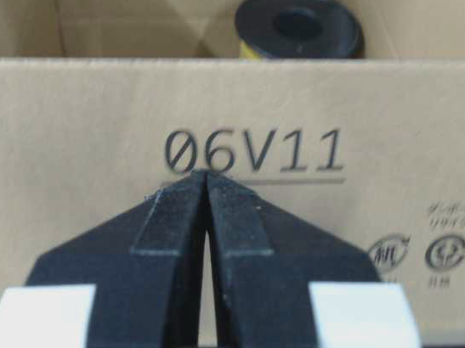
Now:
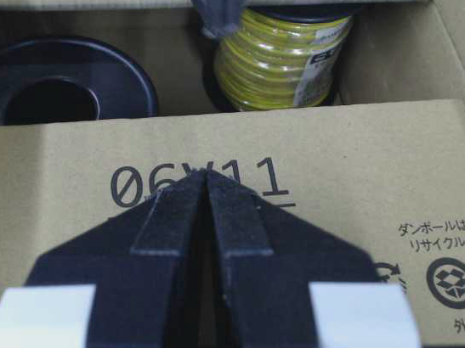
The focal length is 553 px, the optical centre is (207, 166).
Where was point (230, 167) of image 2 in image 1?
moved
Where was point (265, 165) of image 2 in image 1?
moved
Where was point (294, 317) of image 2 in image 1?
on the gripper
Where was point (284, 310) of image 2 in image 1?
on the gripper
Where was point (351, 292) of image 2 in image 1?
on the gripper
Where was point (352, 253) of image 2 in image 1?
on the gripper
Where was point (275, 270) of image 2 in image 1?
on the gripper
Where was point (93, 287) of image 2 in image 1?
on the gripper
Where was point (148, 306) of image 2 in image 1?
on the gripper
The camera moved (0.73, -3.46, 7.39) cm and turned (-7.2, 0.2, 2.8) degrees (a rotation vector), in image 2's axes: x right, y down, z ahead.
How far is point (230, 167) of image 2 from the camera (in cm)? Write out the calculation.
In image 1: it moved, so can't triangulate
Depth by eye ~ 17.0 cm
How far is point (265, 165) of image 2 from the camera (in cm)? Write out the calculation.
In image 1: it moved, so can't triangulate
Depth by eye ~ 17.2 cm
